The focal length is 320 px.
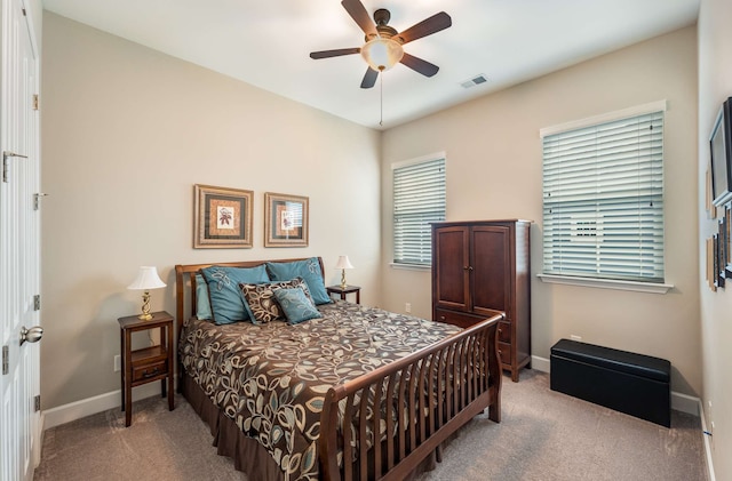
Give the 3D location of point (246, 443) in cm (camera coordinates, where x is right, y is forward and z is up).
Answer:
(-70, 189, -119)

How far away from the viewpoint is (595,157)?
10.3ft

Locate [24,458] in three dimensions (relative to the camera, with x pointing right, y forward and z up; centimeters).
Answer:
(-171, 162, -110)

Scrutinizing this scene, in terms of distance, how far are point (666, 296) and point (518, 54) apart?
2.49 meters

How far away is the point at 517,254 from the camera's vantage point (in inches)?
128

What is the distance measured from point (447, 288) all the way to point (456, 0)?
2725mm

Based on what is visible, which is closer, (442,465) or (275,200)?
(442,465)

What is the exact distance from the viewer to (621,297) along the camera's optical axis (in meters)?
2.95

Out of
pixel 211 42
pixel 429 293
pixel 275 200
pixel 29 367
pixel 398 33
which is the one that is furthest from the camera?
pixel 429 293

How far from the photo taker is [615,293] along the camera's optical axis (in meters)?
2.98

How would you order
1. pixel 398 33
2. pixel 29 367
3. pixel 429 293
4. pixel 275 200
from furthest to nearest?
pixel 429 293, pixel 275 200, pixel 398 33, pixel 29 367

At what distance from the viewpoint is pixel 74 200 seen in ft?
8.45

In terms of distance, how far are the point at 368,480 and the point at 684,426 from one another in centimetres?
252

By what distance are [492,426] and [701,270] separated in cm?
197

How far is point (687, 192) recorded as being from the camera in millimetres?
2646

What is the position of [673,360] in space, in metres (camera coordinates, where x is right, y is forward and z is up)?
(2.57, 2.71, -1.00)

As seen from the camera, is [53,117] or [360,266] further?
[360,266]

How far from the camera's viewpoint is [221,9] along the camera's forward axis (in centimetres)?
244

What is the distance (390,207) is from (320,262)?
154 cm

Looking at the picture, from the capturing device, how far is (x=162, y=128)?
302 centimetres

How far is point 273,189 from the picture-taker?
3.83 metres

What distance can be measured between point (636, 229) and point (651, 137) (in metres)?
0.80
